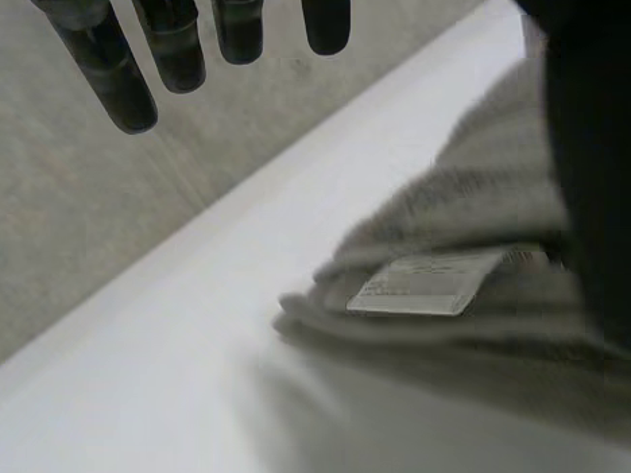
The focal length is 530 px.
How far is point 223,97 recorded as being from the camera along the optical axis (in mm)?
654

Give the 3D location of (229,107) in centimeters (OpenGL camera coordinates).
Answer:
(-10.4, 15.8, -65.9)

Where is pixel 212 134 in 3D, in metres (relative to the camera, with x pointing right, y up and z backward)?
(-0.124, 0.124, -0.656)

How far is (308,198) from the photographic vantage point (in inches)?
20.20

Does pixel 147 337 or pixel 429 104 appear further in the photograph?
pixel 429 104

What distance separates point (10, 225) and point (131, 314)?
0.226m

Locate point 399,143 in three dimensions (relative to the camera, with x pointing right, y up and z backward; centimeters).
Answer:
(8.3, 9.1, -51.8)

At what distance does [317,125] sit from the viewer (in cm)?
70.3

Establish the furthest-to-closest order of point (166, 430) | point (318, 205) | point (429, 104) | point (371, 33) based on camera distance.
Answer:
point (371, 33)
point (429, 104)
point (318, 205)
point (166, 430)

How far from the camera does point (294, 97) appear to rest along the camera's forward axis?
68.6cm

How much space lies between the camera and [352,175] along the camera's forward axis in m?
0.507

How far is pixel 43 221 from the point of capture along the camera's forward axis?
1.982 feet

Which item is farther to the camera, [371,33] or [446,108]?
[371,33]

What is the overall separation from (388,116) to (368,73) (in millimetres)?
134

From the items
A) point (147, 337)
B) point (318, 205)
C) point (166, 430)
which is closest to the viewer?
point (166, 430)

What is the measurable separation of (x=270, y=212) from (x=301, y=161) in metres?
0.122

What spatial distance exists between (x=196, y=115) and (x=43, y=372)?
1.085ft

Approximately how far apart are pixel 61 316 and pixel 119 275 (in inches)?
3.07

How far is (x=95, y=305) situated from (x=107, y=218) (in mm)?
105

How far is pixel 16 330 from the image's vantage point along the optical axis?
0.611 metres

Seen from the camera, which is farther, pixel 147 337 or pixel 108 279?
pixel 108 279

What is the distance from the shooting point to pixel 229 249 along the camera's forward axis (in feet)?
1.609

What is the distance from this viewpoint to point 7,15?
564mm
